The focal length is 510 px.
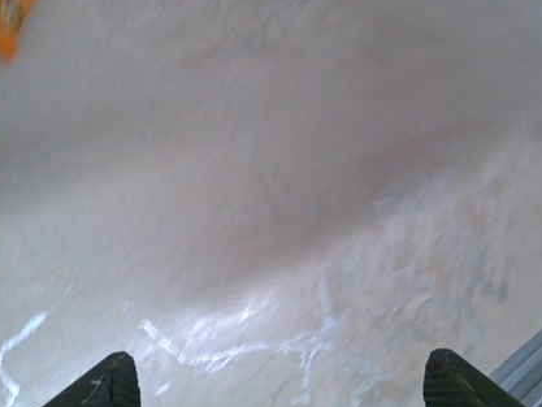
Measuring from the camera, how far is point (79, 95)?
162mm

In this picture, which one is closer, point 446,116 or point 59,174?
point 59,174

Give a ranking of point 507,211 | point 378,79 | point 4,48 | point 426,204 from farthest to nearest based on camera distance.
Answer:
point 507,211, point 426,204, point 378,79, point 4,48

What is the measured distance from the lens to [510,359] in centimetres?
30.6

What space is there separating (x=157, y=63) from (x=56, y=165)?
0.161ft

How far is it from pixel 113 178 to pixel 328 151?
9.2cm

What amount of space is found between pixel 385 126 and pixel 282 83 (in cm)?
6.0

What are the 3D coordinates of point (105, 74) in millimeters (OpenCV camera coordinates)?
(-54, -42, 166)

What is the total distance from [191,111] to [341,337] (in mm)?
121

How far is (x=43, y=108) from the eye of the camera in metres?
0.157

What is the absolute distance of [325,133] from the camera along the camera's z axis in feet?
0.711

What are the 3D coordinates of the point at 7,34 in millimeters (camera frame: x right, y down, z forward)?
(-75, -48, 143)

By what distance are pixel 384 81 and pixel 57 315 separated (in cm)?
16.7

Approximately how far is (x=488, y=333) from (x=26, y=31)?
0.274 metres

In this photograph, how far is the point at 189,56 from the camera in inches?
7.13

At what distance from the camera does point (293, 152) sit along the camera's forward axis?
0.684 feet

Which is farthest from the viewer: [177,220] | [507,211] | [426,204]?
[507,211]

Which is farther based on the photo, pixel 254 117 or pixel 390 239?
pixel 390 239

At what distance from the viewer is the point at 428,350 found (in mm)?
263

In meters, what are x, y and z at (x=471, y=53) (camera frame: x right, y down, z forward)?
(0.106, -0.079, 0.265)

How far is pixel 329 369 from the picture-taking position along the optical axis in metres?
0.228

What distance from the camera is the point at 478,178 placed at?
276 millimetres
